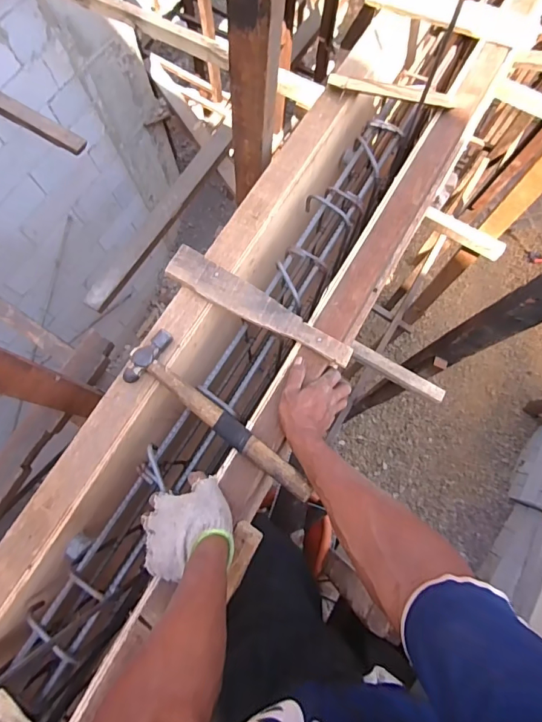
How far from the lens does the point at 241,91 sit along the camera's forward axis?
636mm

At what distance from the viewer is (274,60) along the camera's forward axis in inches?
23.08

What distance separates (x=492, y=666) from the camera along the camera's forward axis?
0.285m

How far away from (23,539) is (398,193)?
0.803m

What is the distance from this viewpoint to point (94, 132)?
2.208 meters

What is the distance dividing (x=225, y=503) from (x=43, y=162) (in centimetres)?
220.4

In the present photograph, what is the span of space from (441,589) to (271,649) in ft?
1.048

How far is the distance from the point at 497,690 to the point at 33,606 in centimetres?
65.1

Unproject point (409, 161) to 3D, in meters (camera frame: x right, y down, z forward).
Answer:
(0.253, -0.371, 0.736)

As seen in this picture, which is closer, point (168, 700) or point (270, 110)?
point (168, 700)

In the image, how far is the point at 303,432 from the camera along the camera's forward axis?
58.7 cm

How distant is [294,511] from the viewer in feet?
3.384

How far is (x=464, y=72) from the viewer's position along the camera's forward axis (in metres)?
0.775

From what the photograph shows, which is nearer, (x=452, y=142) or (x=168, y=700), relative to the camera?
(x=168, y=700)

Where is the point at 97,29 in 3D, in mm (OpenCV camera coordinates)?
(-851, -1640, 1864)

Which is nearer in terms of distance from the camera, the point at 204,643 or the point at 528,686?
the point at 528,686

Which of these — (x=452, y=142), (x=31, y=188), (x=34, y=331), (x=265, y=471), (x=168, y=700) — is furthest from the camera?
(x=31, y=188)

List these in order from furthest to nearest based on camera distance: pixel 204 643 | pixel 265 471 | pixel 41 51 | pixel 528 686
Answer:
pixel 41 51, pixel 265 471, pixel 204 643, pixel 528 686

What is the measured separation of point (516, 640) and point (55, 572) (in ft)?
2.115

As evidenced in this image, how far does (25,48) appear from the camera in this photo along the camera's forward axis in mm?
1607

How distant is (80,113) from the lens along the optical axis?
2.059 metres

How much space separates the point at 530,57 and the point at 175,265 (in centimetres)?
165.2

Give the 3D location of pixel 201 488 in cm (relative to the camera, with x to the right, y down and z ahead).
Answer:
(-9.7, 16.8, 60.1)
